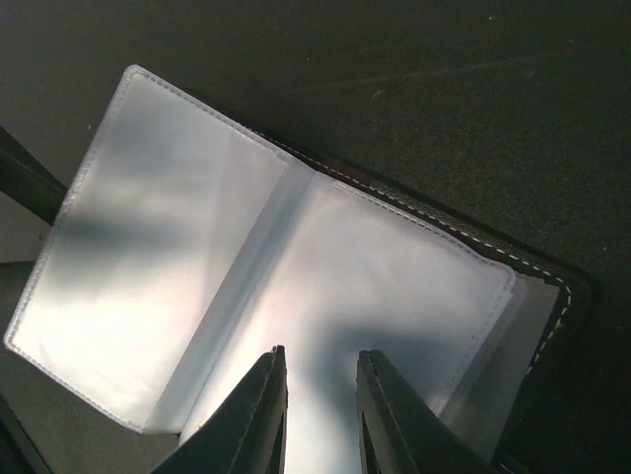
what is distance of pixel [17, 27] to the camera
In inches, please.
9.7 inches

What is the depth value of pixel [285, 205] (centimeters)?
10.8 centimeters

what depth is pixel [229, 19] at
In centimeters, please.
15.2 centimeters

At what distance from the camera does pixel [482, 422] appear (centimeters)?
8.6 centimeters

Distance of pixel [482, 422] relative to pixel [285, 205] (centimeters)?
7.2 centimeters

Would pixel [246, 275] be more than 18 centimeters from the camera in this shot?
nope

